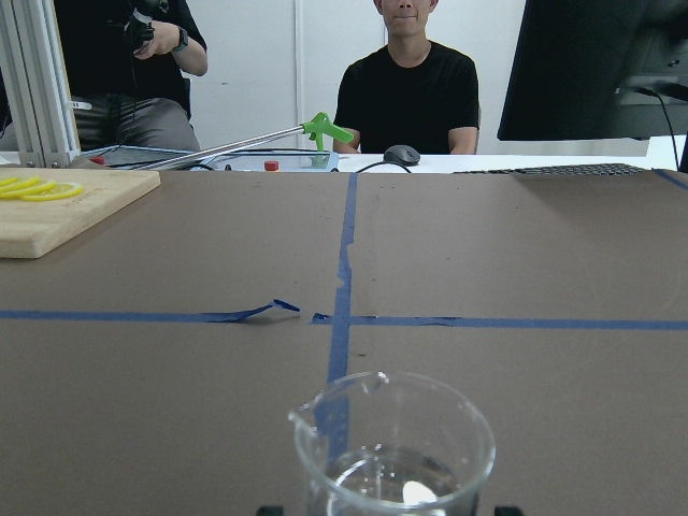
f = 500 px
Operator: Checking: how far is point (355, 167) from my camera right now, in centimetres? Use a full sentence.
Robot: Relative to the camera, point (355, 167) sits at a depth of 119.6cm.
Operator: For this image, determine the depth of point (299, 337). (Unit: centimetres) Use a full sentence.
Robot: Looking through the camera, point (299, 337) is about 28.6cm away.
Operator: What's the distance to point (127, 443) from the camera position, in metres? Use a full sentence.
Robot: The camera is separated from point (127, 443) by 0.207m.
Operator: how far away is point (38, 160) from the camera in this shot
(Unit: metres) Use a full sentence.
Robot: The distance between the lens and point (38, 160) is 0.641m.
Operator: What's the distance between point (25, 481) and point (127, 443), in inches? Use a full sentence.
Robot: The segment joining point (25, 481) and point (127, 443) has a length of 1.5in.
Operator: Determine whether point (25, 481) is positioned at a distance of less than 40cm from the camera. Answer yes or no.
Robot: yes
